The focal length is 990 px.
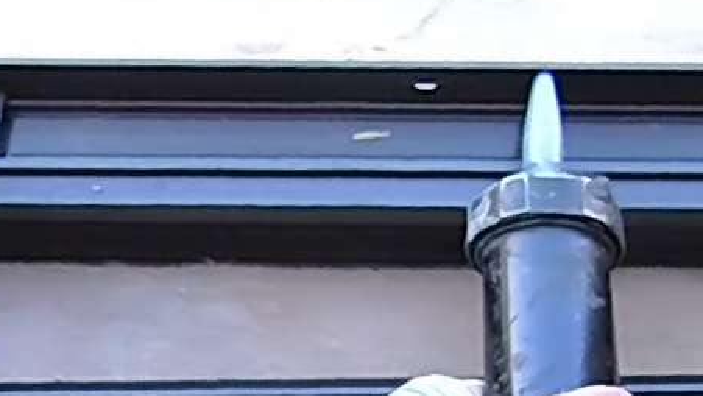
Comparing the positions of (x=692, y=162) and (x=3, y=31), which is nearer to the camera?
(x=692, y=162)

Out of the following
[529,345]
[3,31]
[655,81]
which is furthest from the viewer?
[3,31]

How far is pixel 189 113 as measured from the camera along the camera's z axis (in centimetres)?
48.5

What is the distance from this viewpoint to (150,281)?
1.623ft

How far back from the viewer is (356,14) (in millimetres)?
558

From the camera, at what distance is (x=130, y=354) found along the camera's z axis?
1.544ft

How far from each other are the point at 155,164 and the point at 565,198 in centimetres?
20.0

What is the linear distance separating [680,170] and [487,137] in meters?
0.095

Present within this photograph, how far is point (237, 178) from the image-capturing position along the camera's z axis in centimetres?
48.1

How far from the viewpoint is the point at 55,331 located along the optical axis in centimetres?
48.4

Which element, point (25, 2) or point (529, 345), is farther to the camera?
point (25, 2)

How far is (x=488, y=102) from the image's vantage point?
1.573 ft

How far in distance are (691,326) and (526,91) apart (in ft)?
0.467

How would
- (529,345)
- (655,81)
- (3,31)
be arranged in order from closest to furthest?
(529,345), (655,81), (3,31)

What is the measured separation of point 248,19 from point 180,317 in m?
0.181

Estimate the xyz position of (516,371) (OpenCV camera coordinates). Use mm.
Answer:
(62, 65, 365)

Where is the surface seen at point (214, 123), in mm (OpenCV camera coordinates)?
(-67, -36, 483)

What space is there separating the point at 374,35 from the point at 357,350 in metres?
0.181

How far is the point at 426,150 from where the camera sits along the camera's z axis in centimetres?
47.9

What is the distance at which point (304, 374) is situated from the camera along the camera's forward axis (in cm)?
46.8

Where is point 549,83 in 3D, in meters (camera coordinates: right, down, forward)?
(0.093, -0.054, 0.465)

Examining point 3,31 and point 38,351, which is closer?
point 38,351

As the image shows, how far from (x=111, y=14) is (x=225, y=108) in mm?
130
